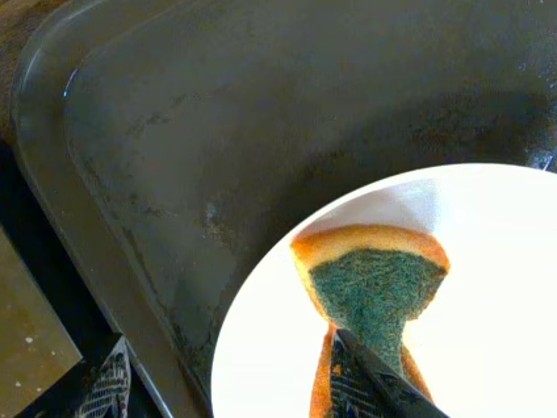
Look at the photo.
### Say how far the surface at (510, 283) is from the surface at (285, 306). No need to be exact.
9 cm

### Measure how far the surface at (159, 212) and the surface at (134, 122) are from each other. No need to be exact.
4 cm

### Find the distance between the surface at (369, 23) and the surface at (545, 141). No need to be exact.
8 cm

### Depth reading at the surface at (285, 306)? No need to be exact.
18 cm

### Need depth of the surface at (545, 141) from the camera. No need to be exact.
18 cm

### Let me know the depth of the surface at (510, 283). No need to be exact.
19 cm

